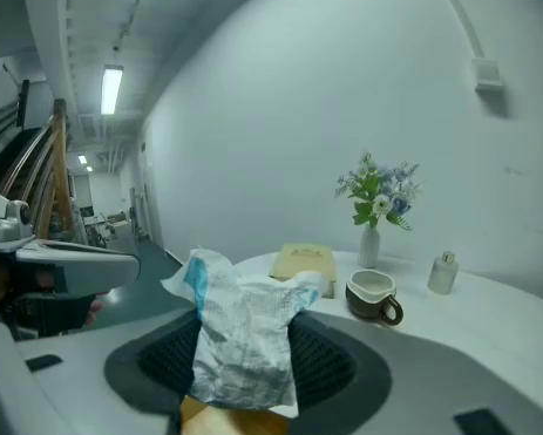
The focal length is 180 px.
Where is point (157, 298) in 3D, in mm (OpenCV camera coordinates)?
(-1082, 791, 1401)

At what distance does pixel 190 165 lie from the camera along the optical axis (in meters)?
1.395

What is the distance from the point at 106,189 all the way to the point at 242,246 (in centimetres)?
449.5

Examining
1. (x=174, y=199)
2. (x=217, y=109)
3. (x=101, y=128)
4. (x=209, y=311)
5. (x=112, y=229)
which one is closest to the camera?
(x=209, y=311)

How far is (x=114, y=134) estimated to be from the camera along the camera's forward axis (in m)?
2.537

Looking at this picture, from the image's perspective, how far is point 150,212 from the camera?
2676 mm

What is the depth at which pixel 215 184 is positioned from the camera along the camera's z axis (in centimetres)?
119.1

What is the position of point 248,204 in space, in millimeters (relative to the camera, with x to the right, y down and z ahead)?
(-134, -75, 1009)

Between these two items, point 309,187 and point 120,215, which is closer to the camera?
point 309,187

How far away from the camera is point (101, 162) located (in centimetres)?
305.5

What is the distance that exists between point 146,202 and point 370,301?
356.3cm

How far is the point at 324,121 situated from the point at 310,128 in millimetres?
66

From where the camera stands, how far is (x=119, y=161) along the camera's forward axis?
3336mm

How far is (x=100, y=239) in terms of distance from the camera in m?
2.445

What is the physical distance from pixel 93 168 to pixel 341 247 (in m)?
5.219

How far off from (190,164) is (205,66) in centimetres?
80.1

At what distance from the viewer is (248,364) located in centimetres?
7.1

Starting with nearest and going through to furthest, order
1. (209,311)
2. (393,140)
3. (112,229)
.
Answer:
(209,311), (393,140), (112,229)

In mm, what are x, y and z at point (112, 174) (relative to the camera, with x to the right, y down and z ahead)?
(-3958, -1146, 3341)

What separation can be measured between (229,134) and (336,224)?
79.8cm

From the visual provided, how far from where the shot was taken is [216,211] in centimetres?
124.1

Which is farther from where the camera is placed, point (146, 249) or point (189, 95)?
point (146, 249)

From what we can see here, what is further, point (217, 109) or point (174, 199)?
point (174, 199)
